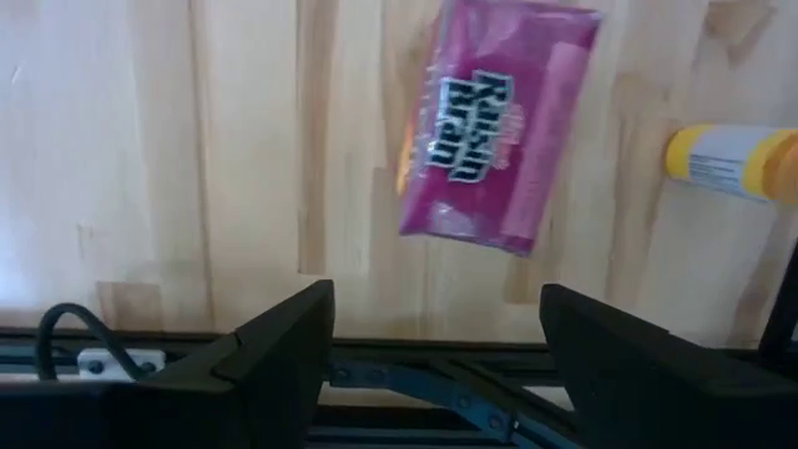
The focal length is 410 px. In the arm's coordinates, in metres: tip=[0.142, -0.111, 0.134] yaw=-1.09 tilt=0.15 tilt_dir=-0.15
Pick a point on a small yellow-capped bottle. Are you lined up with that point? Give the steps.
Small yellow-capped bottle: at (732, 161)
Going straight down, the gripper lands at: (399, 208)
Gap right in the picture ≈ 0.156 m
Gap up in the picture ≈ 0.030 m
Picture right, in the arm's axes = (cos(yaw), sin(yaw)) = (cos(-1.09), sin(-1.09)) = (0.462, -0.887)
Picture up, in the arm's axes = (-sin(yaw), cos(yaw)) = (0.887, 0.462)
Move = gap right × picture right + gap up × picture up = 0.156 × (0.462, -0.887) + 0.030 × (0.887, 0.462) = (0.099, -0.125) m
Goal = tip + move = (0.142, -0.111) + (0.099, -0.125) = (0.241, -0.236) m
Length of the move = √(0.099² + (-0.125)²) = 0.159 m
Lined up (within 0.02 m)? 0.159 ≥ 0.02, so no
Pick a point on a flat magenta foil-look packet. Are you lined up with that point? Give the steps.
Flat magenta foil-look packet: at (496, 122)
Going straight down, the gripper lands at: (399, 208)
Gap right in the picture ≈ 0.016 m
Gap up in the picture ≈ 0.046 m
Picture right, in the arm's axes = (cos(yaw), sin(yaw)) = (cos(-1.09), sin(-1.09)) = (0.462, -0.887)
Picture up, in the arm's axes = (-sin(yaw), cos(yaw)) = (0.887, 0.462)
Move = gap right × picture right + gap up × picture up = 0.016 × (0.462, -0.887) + 0.046 × (0.887, 0.462) = (0.048, 0.007) m
Goal = tip + move = (0.142, -0.111) + (0.048, 0.007) = (0.190, -0.104) m
Length of the move = √(0.048² + 0.007²) = 0.049 m
Lined up (within 0.02 m)? 0.049 ≥ 0.02, so no
